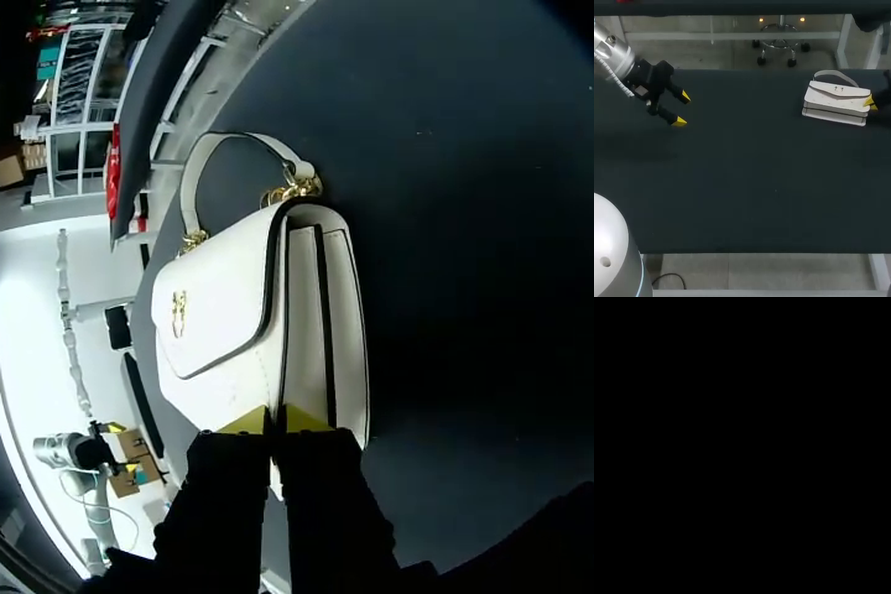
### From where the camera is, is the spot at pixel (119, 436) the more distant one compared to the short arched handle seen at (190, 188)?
Yes.

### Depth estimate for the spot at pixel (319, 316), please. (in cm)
About 12 cm.

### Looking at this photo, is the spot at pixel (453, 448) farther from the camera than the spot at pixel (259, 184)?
No.

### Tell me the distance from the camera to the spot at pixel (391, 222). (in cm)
About 11 cm.

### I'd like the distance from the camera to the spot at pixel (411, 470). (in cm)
About 11 cm.

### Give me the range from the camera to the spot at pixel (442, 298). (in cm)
About 10 cm.

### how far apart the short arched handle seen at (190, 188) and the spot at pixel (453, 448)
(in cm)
About 31 cm.

